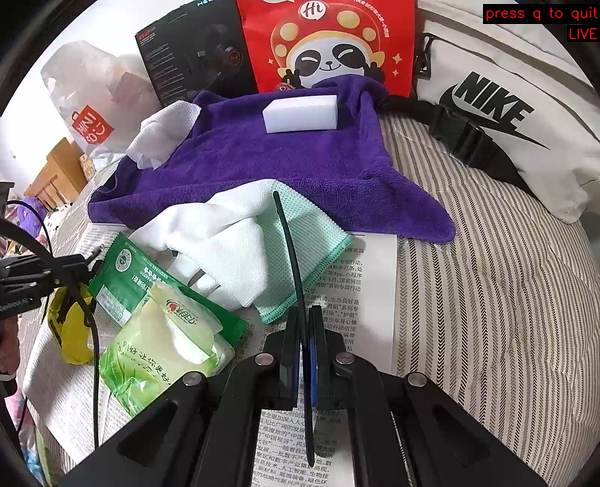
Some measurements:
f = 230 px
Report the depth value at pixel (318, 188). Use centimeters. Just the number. 13.2
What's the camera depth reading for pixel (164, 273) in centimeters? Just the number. 12.5
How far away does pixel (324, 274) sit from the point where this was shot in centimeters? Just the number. 13.5
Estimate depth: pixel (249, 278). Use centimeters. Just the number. 11.1
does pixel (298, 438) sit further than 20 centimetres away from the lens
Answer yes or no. no
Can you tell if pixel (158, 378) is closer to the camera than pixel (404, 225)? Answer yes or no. yes
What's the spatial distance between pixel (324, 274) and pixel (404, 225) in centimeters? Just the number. 6.0
